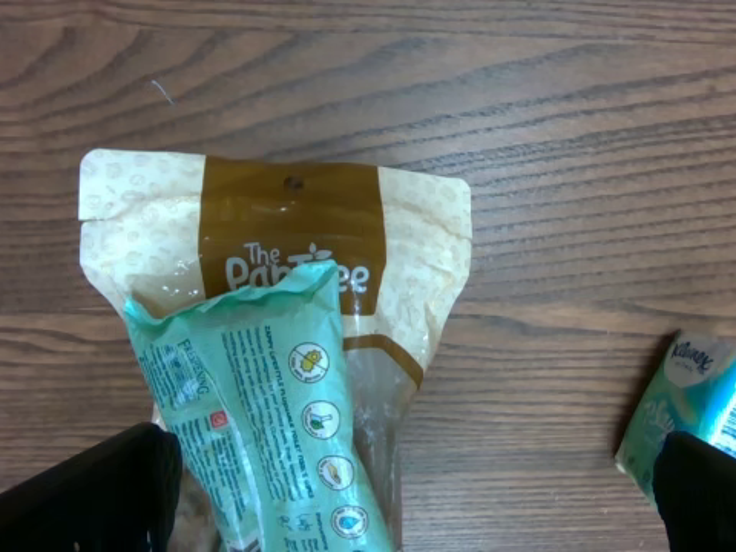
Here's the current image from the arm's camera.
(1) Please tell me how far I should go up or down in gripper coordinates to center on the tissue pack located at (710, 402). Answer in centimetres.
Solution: It's 5.9 centimetres down in the gripper's frame.
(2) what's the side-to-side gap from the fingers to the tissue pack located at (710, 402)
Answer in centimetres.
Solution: Something like 11.9 centimetres to the right.
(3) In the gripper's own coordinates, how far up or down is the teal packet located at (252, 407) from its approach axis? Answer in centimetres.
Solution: Go 3.7 centimetres down.
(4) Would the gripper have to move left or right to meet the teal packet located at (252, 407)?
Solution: Going by the photo, left.
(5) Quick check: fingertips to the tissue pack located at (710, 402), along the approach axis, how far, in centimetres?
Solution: 8.4 centimetres from the fingertips.
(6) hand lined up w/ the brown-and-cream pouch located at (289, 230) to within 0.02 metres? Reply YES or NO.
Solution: NO
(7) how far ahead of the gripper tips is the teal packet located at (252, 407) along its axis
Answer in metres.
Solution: Looks like 0.056 metres.
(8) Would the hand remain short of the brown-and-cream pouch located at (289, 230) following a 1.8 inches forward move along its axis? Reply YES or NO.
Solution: YES
